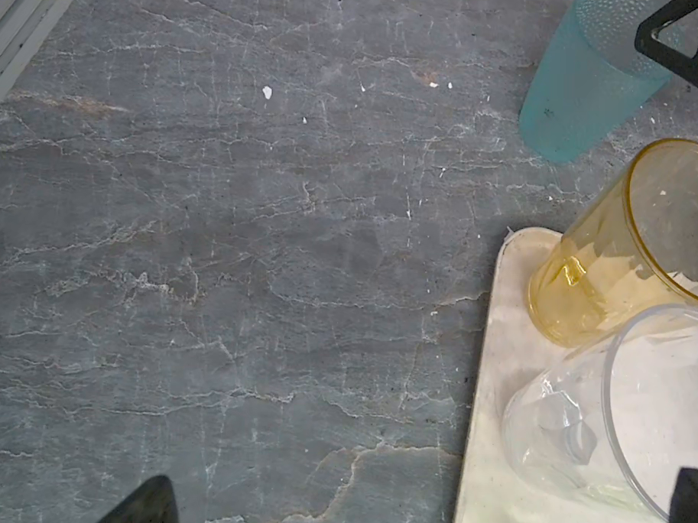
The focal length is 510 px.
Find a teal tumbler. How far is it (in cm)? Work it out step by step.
Position in the image: (593, 84)
Endpoints: (547, 47), (644, 102)
Span in pixels = sqrt((644 - 547)^2 + (102 - 47)^2) = 112 px
True span: about 7.1 cm
Depth = focal length * true span / span in pixels = 510 * 7.1 / 112 = 32.3 cm
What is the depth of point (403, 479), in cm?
30.0
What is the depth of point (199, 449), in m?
0.281
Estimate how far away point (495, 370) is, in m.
0.335
